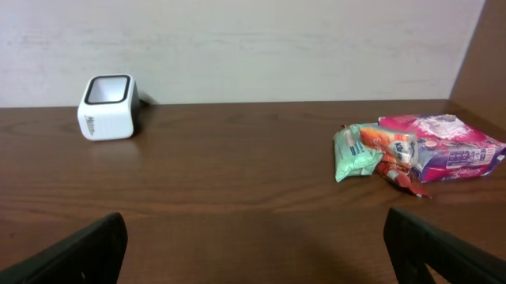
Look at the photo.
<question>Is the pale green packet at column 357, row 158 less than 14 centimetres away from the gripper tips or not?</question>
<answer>no</answer>
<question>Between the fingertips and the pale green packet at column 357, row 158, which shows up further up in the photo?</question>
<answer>the pale green packet at column 357, row 158</answer>
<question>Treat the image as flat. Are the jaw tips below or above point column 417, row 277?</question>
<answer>above</answer>
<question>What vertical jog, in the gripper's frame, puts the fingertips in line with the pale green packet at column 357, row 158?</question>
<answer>10.5 centimetres down</answer>
